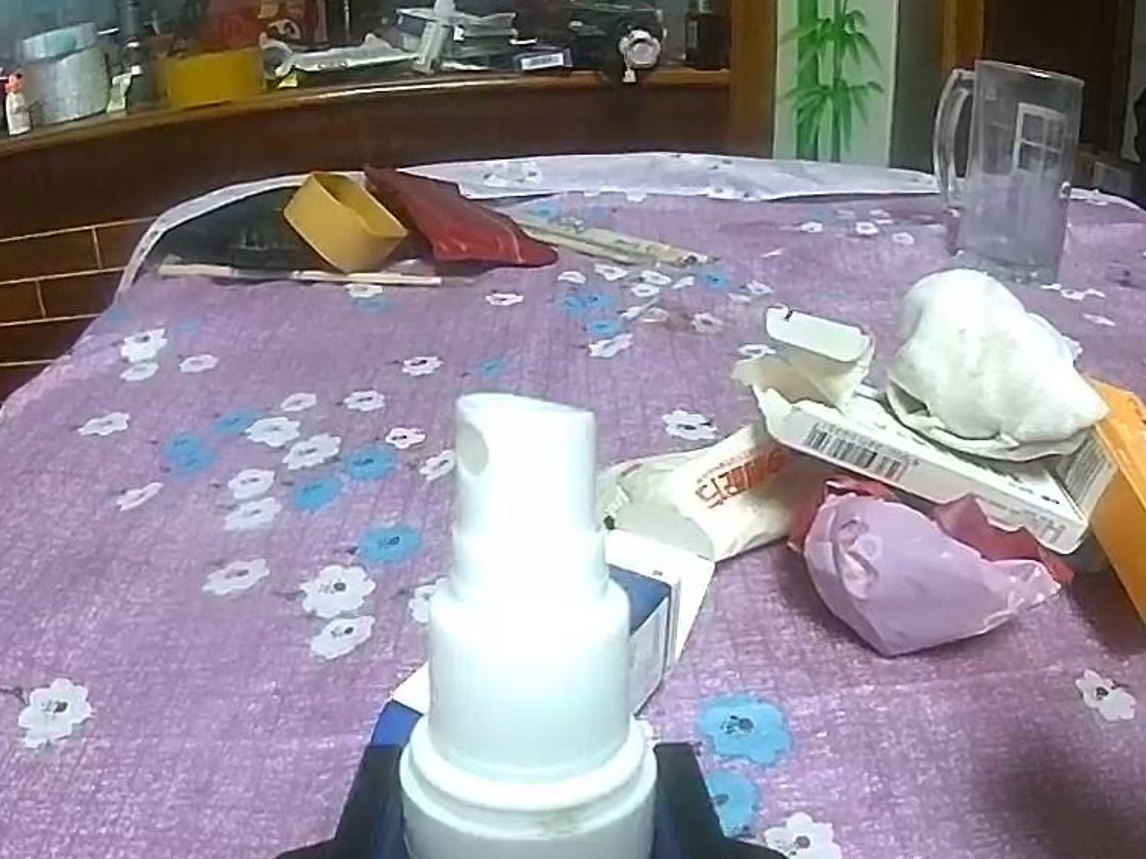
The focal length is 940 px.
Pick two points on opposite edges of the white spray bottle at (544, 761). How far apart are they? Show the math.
Physical size: about 2.8 cm
Opposite edges: (401, 761), (653, 761)
Apparent size = 653 - 401 = 252 px
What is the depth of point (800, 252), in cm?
58.5
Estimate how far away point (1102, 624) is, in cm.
25.9
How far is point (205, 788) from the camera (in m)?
0.219
